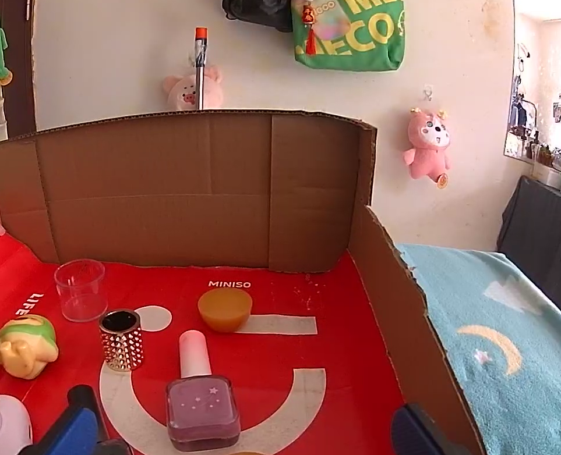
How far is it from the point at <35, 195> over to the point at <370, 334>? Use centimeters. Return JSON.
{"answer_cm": 31.2}
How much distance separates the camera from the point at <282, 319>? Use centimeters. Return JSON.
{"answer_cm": 25.0}
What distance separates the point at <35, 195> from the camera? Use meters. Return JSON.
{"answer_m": 0.281}
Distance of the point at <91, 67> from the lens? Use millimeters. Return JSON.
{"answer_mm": 1067}
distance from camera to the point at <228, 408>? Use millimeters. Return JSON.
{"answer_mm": 147}
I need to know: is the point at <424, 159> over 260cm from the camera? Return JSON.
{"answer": false}
